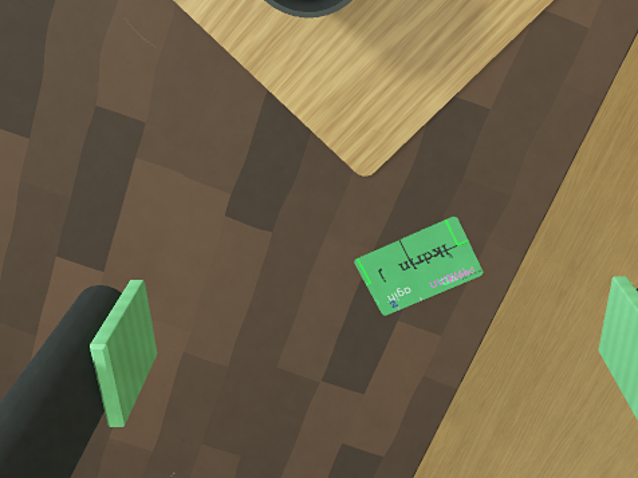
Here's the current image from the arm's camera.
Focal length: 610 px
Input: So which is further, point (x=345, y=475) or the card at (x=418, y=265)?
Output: Point (x=345, y=475)
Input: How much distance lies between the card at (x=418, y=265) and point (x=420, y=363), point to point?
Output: 0.088 meters
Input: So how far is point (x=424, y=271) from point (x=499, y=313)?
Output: 0.940 meters
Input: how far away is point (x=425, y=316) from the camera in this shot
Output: 0.482 meters
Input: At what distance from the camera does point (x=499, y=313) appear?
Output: 1.338 meters
